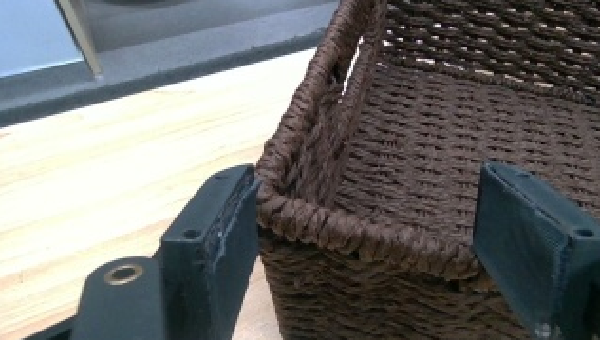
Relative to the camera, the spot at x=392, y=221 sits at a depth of 24.4 cm.
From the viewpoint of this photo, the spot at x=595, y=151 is 27.8 cm away.
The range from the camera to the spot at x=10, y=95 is 123.4 cm.
